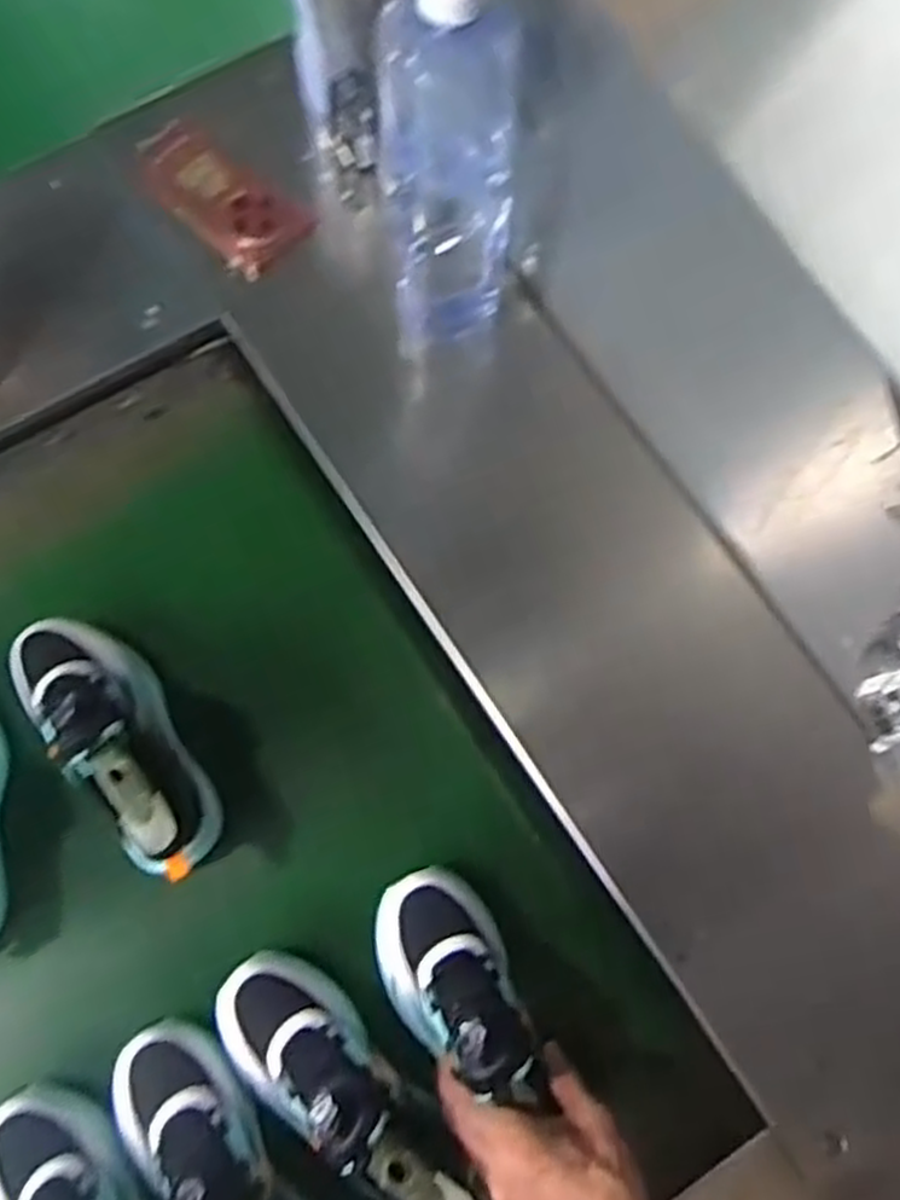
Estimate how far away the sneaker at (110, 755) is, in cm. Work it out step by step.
Edge pixels: (45, 618), (185, 878)
True span parallel to the image plane ≈ 21.7 cm
Span in the image = √((185 - 45)² + (878 - 618)²) = 295 px
Focal length ≈ 920 px
Depth = focal length · true span / span in the image = 920 · 21.7 / 295 = 67.7 cm
